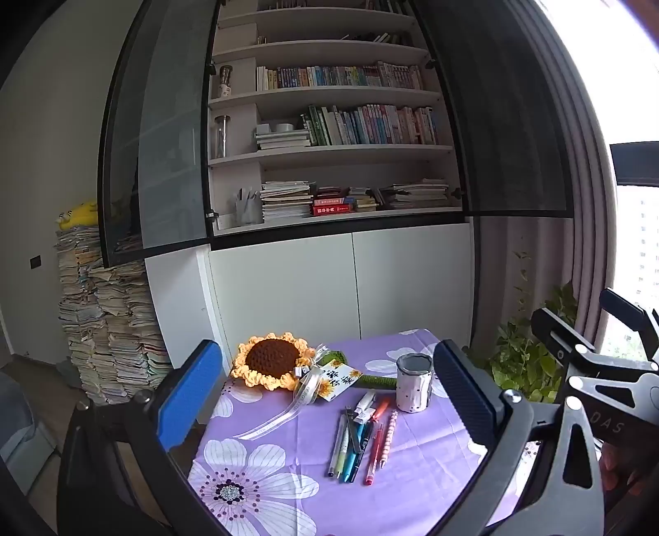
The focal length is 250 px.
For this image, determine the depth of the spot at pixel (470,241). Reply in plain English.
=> The camera sees the spot at pixel (470,241) at a depth of 37.3 inches.
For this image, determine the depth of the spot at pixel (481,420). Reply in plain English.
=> The camera sees the spot at pixel (481,420) at a depth of 2.5 inches.
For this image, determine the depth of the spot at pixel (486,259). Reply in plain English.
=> The camera sees the spot at pixel (486,259) at a depth of 37.1 inches.
